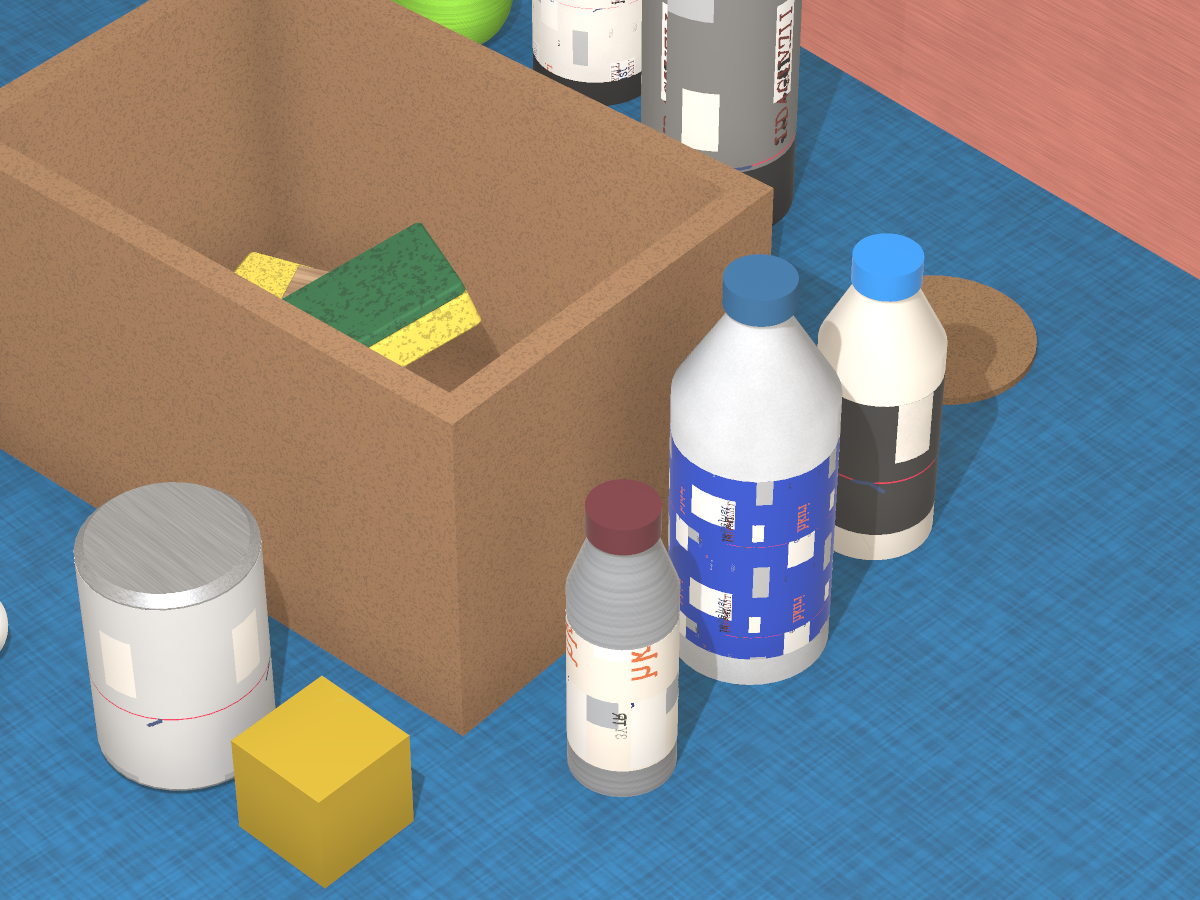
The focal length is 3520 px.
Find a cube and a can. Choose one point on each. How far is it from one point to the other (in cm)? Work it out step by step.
Cube: at (323, 781), depth ~ 137.7 cm
Can: at (174, 631), depth ~ 137.8 cm
Offset in the image plane ~ 8.3 cm
Depth offset = 137.8 - 137.7 = 0.1 cm
Distance = sqrt(offset in the image plane**2 + depth offset**2) = sqrt(8.3**2 + 0.1**2) = 8.3 cm
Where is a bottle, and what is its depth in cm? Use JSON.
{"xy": [886, 400], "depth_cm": 148.8}
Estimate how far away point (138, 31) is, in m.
1.559
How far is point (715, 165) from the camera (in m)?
1.482
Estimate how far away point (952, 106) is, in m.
2.026
